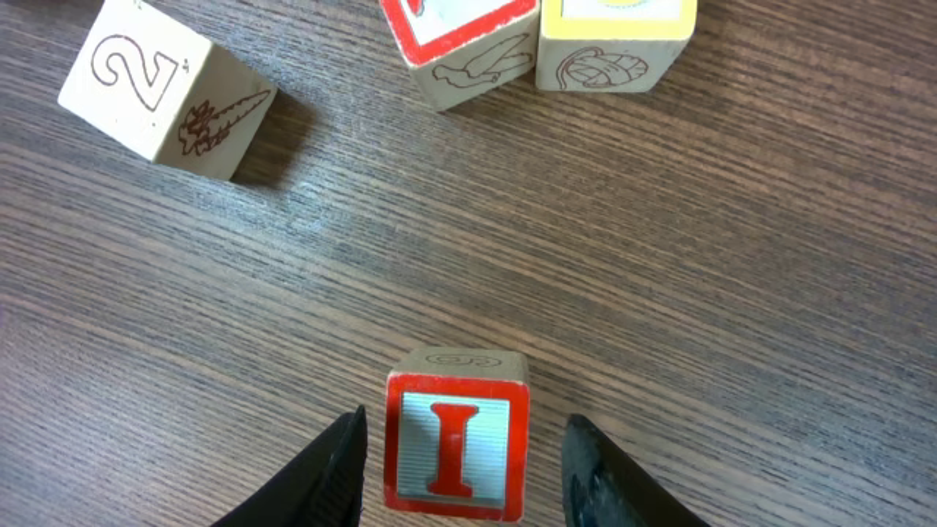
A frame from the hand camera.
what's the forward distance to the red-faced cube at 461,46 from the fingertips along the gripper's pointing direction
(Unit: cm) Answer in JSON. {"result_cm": 3.3}
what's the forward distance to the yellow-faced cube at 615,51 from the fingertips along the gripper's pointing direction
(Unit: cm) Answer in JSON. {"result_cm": 3.5}
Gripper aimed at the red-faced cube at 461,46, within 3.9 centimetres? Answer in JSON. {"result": false}
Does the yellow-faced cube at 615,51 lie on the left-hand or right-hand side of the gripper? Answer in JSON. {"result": "right"}
